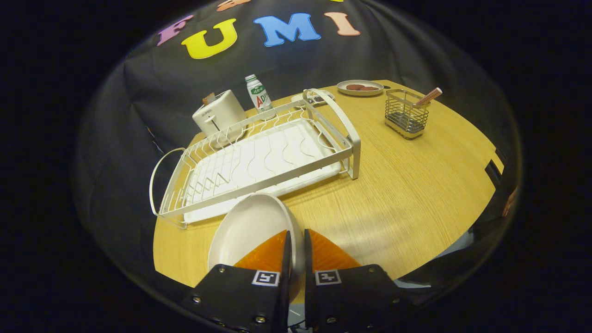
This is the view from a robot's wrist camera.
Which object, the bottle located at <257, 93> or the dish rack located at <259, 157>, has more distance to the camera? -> The bottle.
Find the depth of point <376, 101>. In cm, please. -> ~42.4 cm.
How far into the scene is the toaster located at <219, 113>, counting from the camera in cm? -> ~36.5 cm.
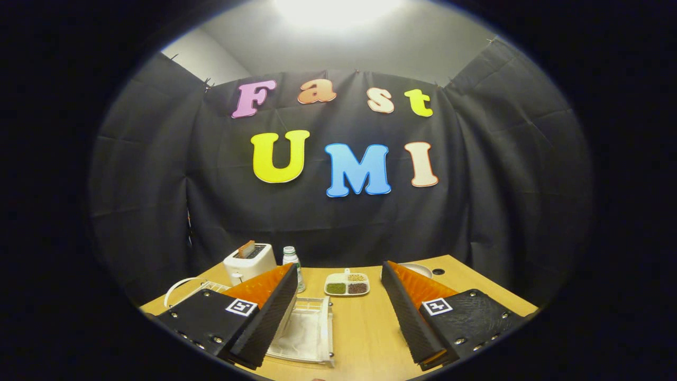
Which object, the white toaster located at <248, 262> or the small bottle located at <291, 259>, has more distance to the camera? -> The small bottle.
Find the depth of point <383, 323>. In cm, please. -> ~31.7 cm.
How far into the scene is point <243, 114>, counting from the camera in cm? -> ~83.1 cm.
